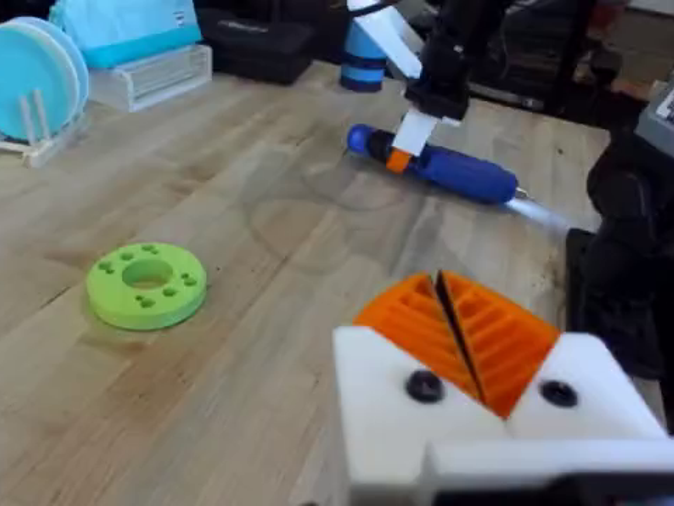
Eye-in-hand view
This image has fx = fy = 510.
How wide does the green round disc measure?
8.6 centimetres
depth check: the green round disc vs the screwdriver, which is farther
the screwdriver
